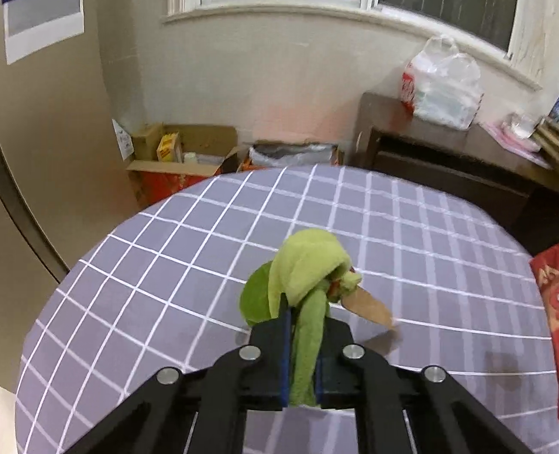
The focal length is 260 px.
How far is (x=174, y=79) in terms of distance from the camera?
1000 mm

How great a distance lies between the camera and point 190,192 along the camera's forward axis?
279 mm

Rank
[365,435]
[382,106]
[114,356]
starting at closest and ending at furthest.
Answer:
[365,435] < [114,356] < [382,106]

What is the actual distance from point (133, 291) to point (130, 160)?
1.11m

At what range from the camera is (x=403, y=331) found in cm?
17.1

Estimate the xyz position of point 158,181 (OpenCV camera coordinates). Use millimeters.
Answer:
(-530, -200, 1056)

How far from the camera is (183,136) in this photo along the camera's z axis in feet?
3.88

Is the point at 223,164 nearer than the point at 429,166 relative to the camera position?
No

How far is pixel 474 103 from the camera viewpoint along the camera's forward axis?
0.62 meters

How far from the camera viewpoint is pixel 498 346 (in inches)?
5.90

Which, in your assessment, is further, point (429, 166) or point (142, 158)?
point (142, 158)

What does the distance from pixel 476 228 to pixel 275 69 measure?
0.95 meters

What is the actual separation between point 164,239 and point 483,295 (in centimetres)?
30.6

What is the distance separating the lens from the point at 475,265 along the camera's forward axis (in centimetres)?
21.4

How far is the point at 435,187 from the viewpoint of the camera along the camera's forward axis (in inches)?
25.34

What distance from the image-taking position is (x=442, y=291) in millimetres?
195

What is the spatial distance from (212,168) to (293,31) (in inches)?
24.80

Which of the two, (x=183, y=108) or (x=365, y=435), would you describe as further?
(x=183, y=108)

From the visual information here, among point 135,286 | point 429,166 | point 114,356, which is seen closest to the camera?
point 114,356

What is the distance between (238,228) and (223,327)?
0.10m

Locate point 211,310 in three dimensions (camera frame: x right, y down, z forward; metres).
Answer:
(-0.051, 0.061, 0.183)

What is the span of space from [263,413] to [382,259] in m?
0.16

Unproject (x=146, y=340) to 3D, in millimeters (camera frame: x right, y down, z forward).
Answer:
(-98, 80, 161)
